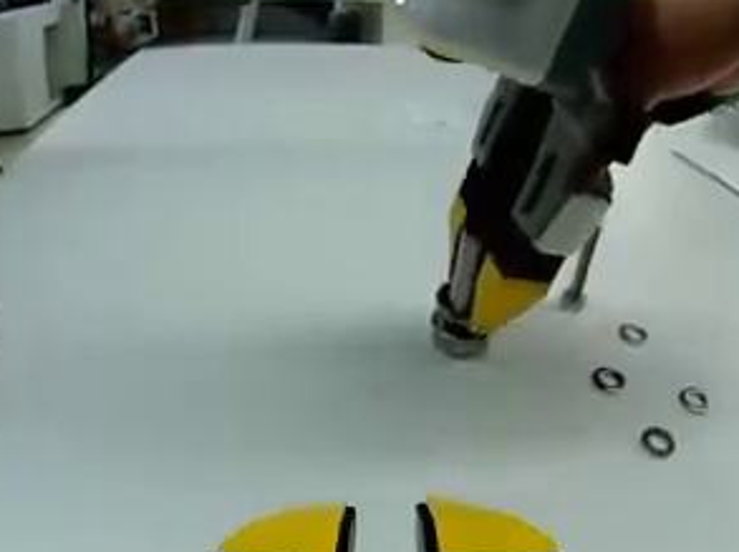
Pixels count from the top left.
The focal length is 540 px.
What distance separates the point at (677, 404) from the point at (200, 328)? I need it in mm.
Estimated: 266 millimeters.
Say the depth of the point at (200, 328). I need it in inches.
Depth: 11.2 inches.
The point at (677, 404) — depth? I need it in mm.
Close to 250 millimeters.
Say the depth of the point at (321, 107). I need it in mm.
About 648 millimeters from the camera.
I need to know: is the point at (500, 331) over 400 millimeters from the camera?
No
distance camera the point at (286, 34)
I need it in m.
4.190 meters or so.
